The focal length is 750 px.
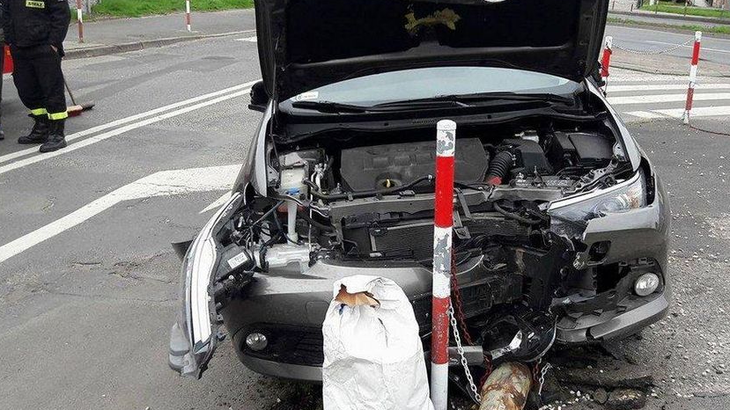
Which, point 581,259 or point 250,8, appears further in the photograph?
point 250,8

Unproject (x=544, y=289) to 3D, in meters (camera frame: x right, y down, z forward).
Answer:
(0.78, 0.37, 3.24)

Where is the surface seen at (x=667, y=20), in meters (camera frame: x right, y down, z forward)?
(14.18, -8.63, 35.00)

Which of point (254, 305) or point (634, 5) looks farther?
point (634, 5)

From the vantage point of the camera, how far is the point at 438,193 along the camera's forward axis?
2978mm

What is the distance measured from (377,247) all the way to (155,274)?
2.41 m

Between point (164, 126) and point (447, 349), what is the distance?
7.35 metres

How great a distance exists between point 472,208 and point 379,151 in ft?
3.07

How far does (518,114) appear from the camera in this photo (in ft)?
14.8

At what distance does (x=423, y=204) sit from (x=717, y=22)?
1349 inches

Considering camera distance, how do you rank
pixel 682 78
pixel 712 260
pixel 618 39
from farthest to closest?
pixel 618 39, pixel 682 78, pixel 712 260

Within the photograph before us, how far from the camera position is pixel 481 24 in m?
4.62

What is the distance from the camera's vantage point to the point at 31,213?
257 inches

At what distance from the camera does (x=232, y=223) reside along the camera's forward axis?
11.4 feet

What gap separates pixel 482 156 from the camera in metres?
4.29

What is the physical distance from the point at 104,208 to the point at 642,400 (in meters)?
4.85

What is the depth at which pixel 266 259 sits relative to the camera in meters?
3.24

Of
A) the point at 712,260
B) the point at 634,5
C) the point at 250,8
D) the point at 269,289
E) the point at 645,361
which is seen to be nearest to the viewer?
the point at 269,289

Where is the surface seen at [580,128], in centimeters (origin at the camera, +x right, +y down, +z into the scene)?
(131, -47, 454)

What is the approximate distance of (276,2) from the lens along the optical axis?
4.20m

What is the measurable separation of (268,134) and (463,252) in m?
1.43

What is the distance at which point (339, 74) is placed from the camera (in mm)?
4755

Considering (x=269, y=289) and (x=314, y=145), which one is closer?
(x=269, y=289)
